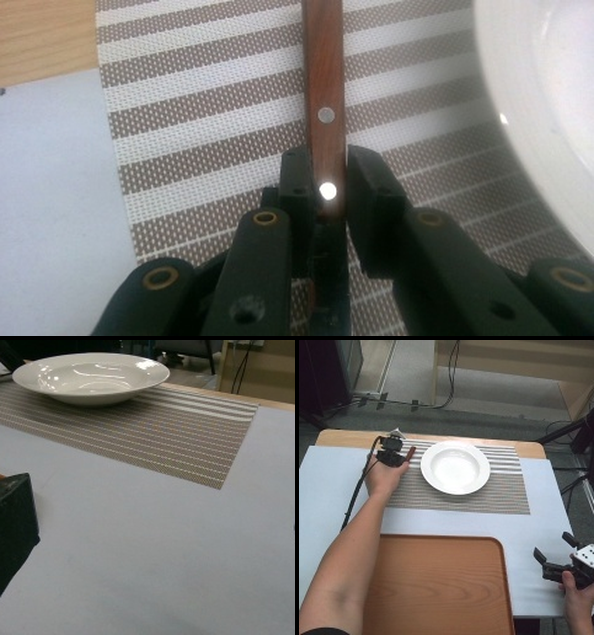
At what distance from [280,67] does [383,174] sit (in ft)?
0.23

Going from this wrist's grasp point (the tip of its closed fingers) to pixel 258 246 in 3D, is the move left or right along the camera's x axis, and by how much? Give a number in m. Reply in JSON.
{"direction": "left", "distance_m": 0.018}

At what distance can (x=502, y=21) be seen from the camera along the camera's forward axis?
10.7 centimetres

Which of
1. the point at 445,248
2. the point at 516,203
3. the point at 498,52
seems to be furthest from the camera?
the point at 516,203

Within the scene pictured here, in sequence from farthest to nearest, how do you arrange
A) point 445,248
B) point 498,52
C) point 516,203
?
point 516,203 > point 498,52 > point 445,248

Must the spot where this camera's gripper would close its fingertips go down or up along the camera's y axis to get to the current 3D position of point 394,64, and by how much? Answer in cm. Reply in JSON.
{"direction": "up", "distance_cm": 4.8}

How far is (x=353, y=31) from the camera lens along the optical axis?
13.9 centimetres

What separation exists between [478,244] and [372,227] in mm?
69

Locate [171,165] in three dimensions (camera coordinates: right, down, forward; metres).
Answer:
(-0.048, -0.001, 0.117)

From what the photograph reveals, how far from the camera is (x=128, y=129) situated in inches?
4.68

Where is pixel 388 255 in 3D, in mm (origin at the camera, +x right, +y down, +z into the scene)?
(24, 23, 81)

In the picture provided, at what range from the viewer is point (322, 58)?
0.10m

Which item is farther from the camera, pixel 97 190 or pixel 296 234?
pixel 97 190

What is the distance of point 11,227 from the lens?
0.351ft

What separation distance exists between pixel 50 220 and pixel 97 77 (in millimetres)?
58

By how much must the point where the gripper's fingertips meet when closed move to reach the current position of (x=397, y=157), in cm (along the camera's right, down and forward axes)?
(3.2, -0.6, 1.4)

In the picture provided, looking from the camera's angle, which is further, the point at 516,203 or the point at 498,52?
the point at 516,203

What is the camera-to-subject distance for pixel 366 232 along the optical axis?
0.08 metres

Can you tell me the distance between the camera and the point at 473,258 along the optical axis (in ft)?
0.20

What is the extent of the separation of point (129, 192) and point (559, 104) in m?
0.18

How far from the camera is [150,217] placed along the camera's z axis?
11.2cm

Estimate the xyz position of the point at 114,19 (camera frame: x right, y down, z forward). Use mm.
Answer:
(-80, -66, 132)

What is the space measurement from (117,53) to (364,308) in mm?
140

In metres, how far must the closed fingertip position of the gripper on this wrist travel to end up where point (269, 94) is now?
0.04

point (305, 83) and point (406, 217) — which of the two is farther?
point (305, 83)

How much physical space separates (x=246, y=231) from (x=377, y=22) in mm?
119

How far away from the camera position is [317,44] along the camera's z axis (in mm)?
104
